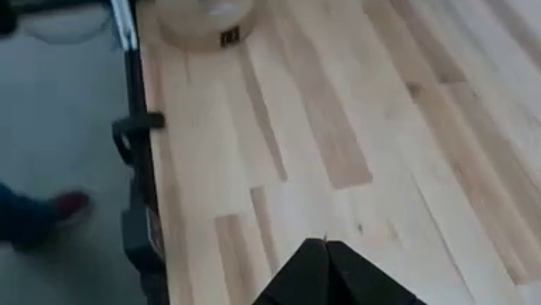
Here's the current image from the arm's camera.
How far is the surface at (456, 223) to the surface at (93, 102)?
about 154.5 centimeters
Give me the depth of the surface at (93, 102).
about 172.8 centimeters
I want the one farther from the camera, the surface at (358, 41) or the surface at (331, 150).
the surface at (358, 41)
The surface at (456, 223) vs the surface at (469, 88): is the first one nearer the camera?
yes
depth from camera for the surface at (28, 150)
about 161.2 centimeters
